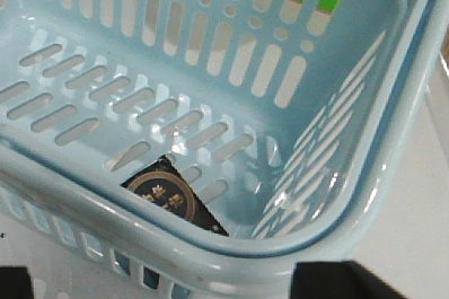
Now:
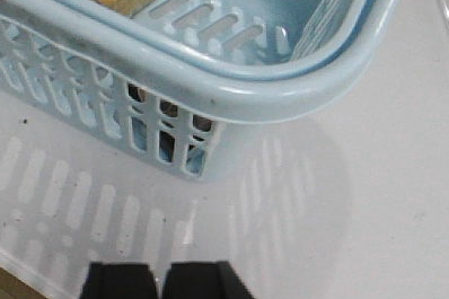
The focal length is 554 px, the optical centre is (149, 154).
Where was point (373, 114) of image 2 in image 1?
[369, 232]
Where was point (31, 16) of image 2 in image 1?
[4, 173]
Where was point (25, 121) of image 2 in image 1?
[2, 235]
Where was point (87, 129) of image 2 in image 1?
[67, 247]
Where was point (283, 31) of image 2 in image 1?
[274, 142]
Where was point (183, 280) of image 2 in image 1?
on the gripper
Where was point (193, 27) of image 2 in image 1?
[182, 135]
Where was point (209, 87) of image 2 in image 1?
[196, 264]
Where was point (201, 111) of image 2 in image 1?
[187, 284]
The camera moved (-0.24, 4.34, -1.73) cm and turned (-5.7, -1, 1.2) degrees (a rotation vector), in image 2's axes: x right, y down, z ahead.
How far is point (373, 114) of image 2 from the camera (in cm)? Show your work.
Same point in image 1: (369, 232)
Lens distortion: small
With the camera's turn undone = (369, 232) rotated by (5.7, 1, -1.2) degrees = (379, 172)
Shift in y = 172 − 114 = 58 px
Pixels from centre = 172 − 154 = 18 px
Depth = (focal length × move down − pixels from centre × move ahead) / shift = (554 × 4.34 − 18 × (-1.73)) / 58 = (2404.36 − (-31.14)) / 58 = 2435.5 / 58 = 42.0 cm
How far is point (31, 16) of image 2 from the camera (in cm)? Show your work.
Same point in image 1: (4, 173)
Lens distortion: small
With the camera's turn undone = (4, 173) rotated by (5.7, 1, -1.2) degrees = (14, 121)
Shift in y = 121 − 16 = 105 px
Pixels from centre = 121 − 154 = -33 px
Depth = (focal length × move down − pixels from centre × move ahead) / shift = (554 × 4.34 − (-33) × (-1.73)) / 105 = (2404.36 − 57.09) / 105 = 2347.27 / 105 = 22.4 cm
